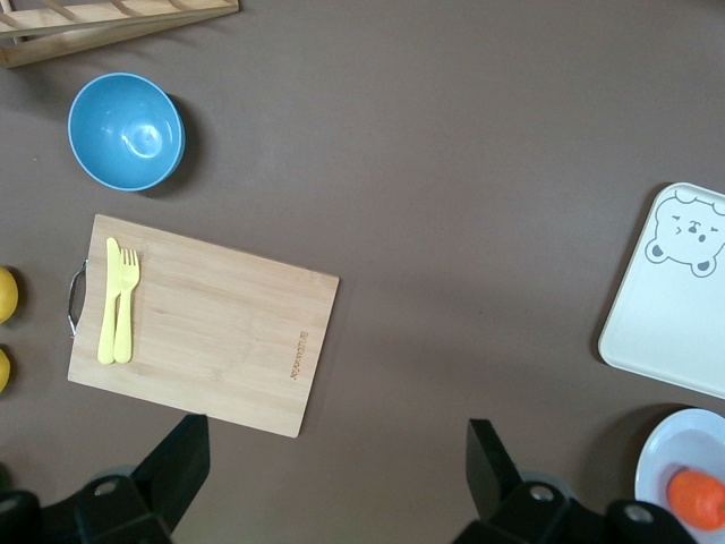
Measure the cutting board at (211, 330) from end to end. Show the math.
Actual size ≈ 32.2 cm
Edges: (85, 297), (317, 358)
Size in pixels = √((317 − 85)² + (358 − 297)²) = 240 px
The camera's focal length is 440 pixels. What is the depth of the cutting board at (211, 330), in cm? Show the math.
Depth = focal length × actual size / size in pixels = 440 × 32.2 / 240 = 59.0 cm
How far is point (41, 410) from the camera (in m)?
0.62
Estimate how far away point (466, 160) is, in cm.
57.8
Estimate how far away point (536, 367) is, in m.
0.62
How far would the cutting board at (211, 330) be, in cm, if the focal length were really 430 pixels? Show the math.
Depth = focal length × actual size / size in pixels = 430 × 32.2 / 240 = 57.7 cm
